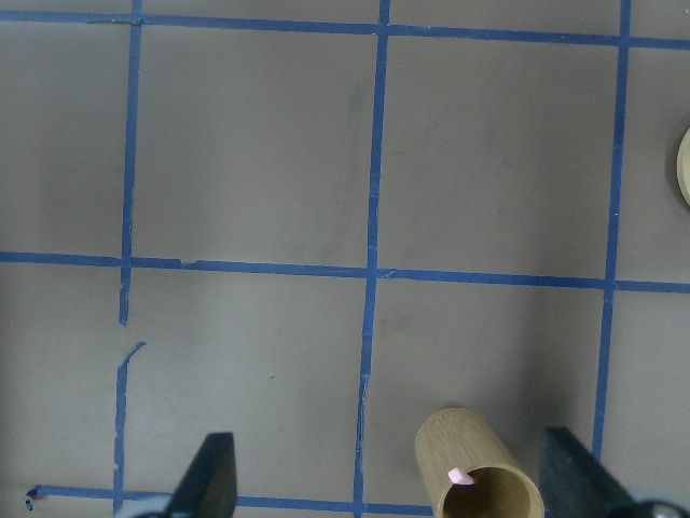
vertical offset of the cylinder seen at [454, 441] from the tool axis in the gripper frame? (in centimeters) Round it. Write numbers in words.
Down by thirteen centimetres.
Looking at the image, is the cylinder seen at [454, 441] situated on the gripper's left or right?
Right.
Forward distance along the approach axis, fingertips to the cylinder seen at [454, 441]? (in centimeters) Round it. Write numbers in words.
Twenty-five centimetres.
